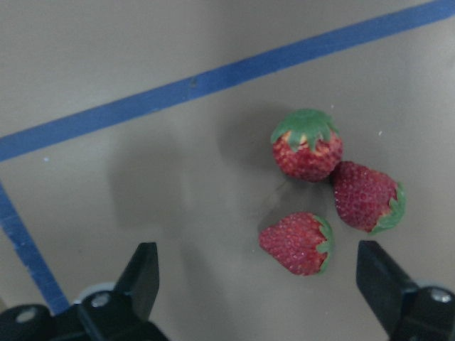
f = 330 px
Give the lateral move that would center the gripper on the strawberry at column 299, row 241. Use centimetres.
right 2.0 cm
